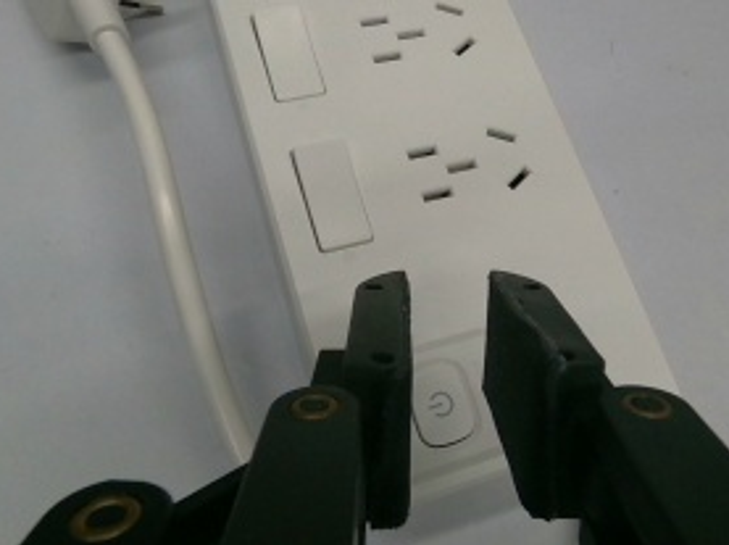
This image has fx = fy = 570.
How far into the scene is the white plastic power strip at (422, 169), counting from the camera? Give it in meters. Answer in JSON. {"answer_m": 0.148}
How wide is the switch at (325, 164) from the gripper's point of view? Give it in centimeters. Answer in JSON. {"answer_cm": 1.2}
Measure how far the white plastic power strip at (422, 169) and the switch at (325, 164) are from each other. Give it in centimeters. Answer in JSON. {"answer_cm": 2.5}
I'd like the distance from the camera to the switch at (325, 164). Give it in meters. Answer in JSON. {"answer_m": 0.143}
